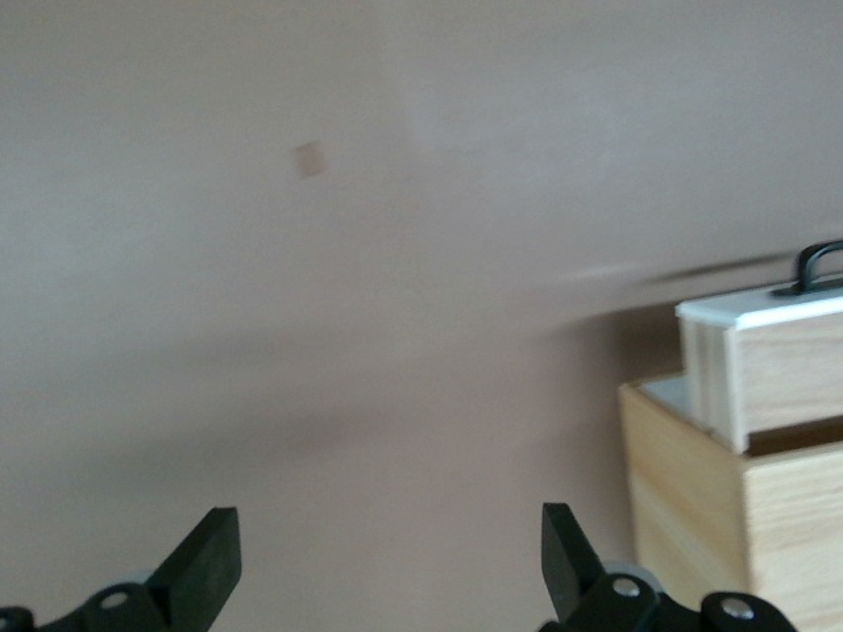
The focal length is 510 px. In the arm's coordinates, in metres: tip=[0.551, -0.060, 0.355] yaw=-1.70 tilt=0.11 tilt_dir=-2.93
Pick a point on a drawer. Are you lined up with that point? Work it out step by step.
Drawer: at (777, 361)
Going straight down, the gripper lands at: (402, 317)
Offset right in the picture ≈ 0.302 m
Offset up in the picture ≈ -0.022 m
Picture right, in the arm's axes = (cos(yaw), sin(yaw)) = (cos(-1.70), sin(-1.70)) = (-0.129, -0.992)
Picture up, in the arm's axes = (-sin(yaw), cos(yaw)) = (0.992, -0.129)
Move = offset right × picture right + offset up × picture up = 0.302 × (-0.129, -0.992) + (-0.022) × (0.992, -0.129) = (-0.061, -0.297) m
Target = tip + move = (0.551, -0.060) + (-0.061, -0.297) = (0.490, -0.357) m
Distance to move = √((-0.061)² + (-0.297)²) = 0.303 m
Lined up (within 0.02 m)? 0.303 ≥ 0.02, so no
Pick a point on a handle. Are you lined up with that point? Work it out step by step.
Handle: at (809, 266)
Going straight down, the gripper lands at: (402, 317)
Offset right in the picture ≈ 0.308 m
Offset up in the picture ≈ 0.055 m
Picture right, in the arm's axes = (cos(yaw), sin(yaw)) = (cos(-1.70), sin(-1.70)) = (-0.129, -0.992)
Picture up, in the arm's axes = (-sin(yaw), cos(yaw)) = (0.992, -0.129)
Move = offset right × picture right + offset up × picture up = 0.308 × (-0.129, -0.992) + 0.055 × (0.992, -0.129) = (0.015, -0.313) m
Target = tip + move = (0.551, -0.060) + (0.015, -0.313) = (0.566, -0.373) m
Distance to move = √(0.015² + (-0.313)²) = 0.313 m
Lined up (within 0.02 m)? 0.313 ≥ 0.02, so no
